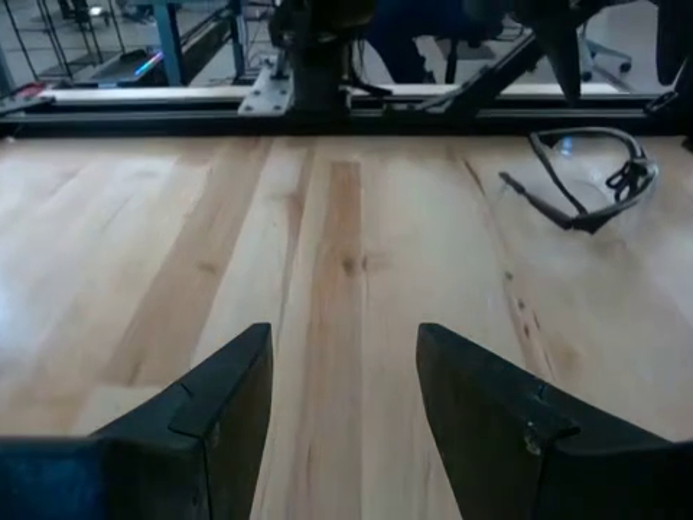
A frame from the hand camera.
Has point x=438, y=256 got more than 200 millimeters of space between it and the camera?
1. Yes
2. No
1
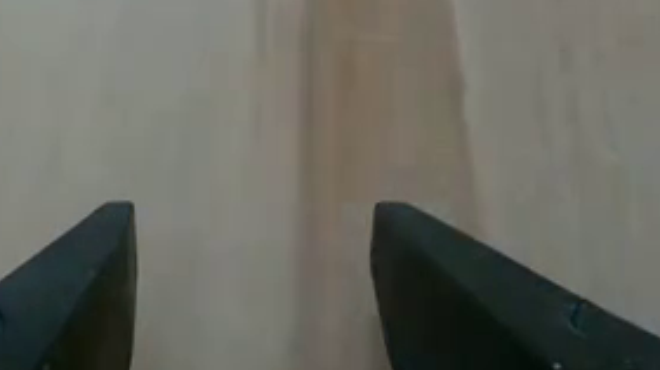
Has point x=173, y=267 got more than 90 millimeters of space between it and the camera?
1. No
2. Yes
2
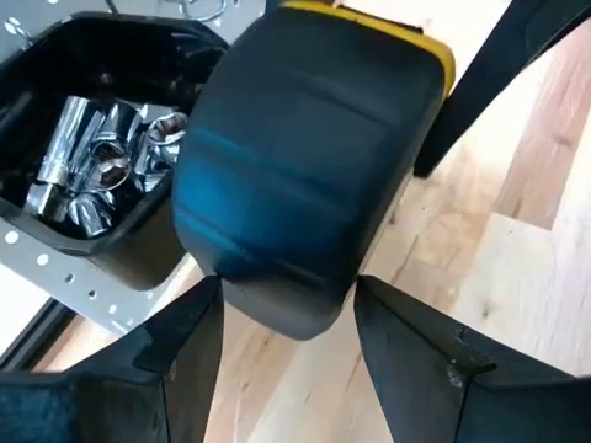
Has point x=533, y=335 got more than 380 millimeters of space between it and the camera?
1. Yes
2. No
2
